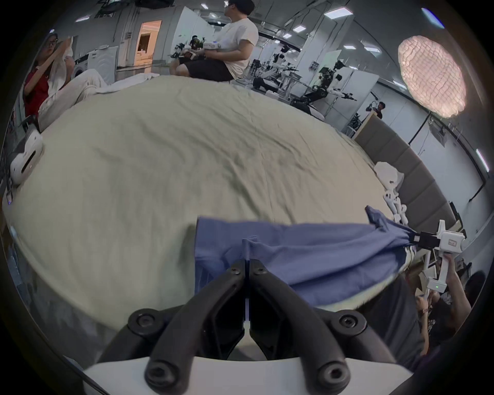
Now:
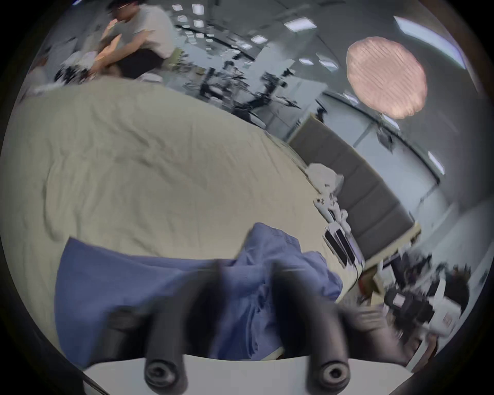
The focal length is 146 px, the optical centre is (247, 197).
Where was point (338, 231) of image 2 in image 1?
[400, 221]
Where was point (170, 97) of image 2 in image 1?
[263, 101]
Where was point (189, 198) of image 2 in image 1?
[331, 191]
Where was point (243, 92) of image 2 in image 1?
[297, 84]
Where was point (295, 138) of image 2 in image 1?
[359, 135]
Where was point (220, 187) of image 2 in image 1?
[339, 184]
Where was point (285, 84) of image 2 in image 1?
[339, 76]
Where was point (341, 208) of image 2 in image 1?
[402, 203]
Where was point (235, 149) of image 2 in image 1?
[331, 152]
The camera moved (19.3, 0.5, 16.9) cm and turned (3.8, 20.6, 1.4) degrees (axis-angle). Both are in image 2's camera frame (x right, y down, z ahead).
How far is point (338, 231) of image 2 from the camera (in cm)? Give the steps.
Same point in image 1: (400, 221)
Lens distortion: too large to triangulate
Depth ≈ 57.6 cm
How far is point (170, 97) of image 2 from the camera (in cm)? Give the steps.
Same point in image 1: (263, 101)
Lens distortion: too large to triangulate
Depth ≈ 53.4 cm
